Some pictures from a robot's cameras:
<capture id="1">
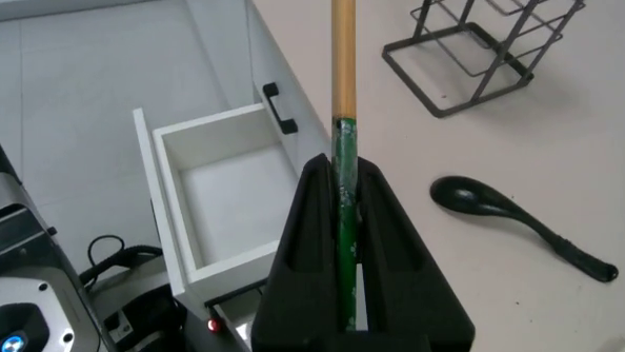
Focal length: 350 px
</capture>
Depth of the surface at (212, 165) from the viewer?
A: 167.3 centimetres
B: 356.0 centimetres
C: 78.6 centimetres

C: 78.6 centimetres

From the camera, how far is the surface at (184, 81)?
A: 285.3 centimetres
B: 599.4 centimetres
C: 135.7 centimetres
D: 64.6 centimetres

C: 135.7 centimetres

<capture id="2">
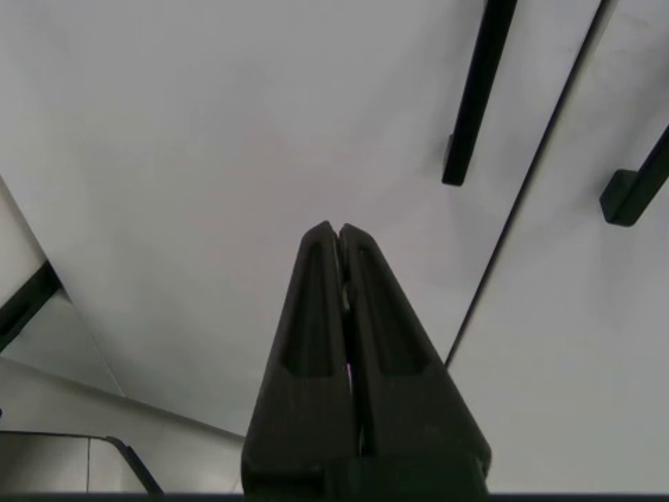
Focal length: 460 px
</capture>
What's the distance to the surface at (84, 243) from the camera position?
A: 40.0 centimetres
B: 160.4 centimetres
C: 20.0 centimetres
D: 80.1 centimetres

A: 40.0 centimetres

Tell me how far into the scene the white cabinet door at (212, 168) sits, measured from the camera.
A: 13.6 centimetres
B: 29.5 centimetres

B: 29.5 centimetres

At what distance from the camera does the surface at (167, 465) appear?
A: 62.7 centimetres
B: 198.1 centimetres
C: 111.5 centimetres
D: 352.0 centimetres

A: 62.7 centimetres

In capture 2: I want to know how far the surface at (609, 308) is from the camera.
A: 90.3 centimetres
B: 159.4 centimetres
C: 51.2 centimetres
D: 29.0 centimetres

D: 29.0 centimetres

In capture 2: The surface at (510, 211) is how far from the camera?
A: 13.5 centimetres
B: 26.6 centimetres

B: 26.6 centimetres

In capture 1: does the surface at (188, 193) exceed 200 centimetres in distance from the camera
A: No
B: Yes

A: No

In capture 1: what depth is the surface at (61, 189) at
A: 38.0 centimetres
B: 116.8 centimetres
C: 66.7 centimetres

B: 116.8 centimetres

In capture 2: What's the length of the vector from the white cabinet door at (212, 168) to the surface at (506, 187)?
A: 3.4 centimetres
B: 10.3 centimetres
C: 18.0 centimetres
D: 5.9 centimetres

C: 18.0 centimetres

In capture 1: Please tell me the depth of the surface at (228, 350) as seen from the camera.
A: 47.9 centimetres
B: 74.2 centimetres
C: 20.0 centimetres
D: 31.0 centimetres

B: 74.2 centimetres

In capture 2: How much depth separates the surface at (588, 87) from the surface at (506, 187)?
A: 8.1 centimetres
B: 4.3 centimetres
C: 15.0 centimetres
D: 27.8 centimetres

B: 4.3 centimetres

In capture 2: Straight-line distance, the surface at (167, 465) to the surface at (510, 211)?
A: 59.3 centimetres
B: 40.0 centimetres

A: 59.3 centimetres

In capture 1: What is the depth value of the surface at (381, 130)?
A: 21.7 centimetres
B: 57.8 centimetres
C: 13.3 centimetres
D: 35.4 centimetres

D: 35.4 centimetres

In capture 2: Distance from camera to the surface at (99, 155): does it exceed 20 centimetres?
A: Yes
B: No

A: Yes

